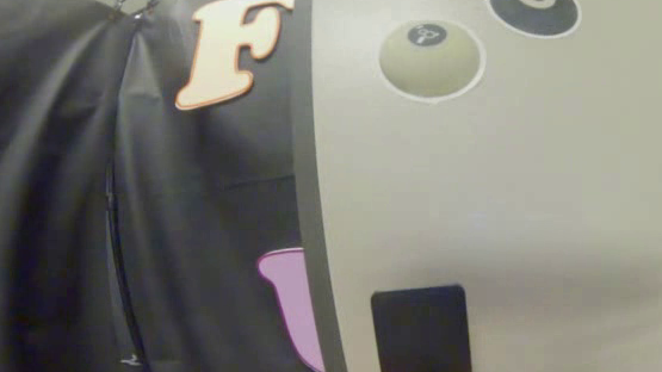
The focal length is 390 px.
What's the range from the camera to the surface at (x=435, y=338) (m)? 0.103 m.
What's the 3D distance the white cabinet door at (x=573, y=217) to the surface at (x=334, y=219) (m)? 0.089 m.
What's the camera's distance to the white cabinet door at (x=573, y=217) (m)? 0.123 m.
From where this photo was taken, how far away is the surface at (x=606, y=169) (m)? 0.121 m.
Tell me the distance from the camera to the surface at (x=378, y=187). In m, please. 0.142 m.
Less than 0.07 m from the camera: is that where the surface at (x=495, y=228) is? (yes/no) No.
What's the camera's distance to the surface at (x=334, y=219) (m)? 0.145 m.
